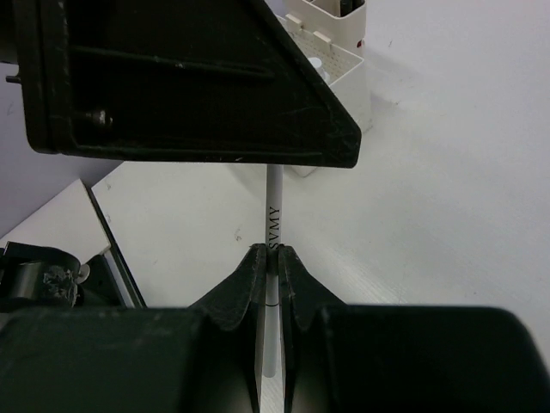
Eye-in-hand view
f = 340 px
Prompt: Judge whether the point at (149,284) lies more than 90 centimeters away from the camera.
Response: No

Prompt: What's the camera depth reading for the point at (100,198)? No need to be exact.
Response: 55 centimeters

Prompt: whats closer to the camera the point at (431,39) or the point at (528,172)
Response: The point at (528,172)

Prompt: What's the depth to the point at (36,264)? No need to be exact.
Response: 31 centimeters

